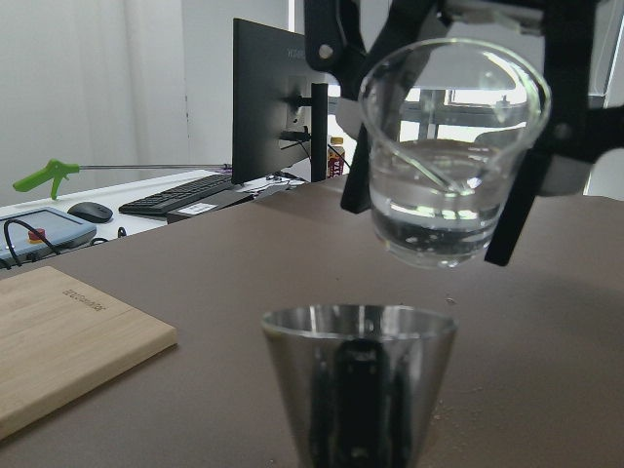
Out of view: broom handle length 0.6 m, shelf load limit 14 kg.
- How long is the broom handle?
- The broom handle is 0.6 m long.
- what is distance of the metal cup at x=358, y=375 to the camera
(in centimeters)
- 13.1cm
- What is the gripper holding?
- A clear cup of liquid
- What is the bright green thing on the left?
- An air blow gun
- Tell me if point x=118, y=87 is farther away than point x=186, y=323. (yes/no)
- yes
- Straight-line distance, point x=559, y=107 to point x=179, y=125? (in centimeters)
- 238.2cm
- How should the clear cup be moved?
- Keep it upright and move it slowly so the liquid doesn't spill.
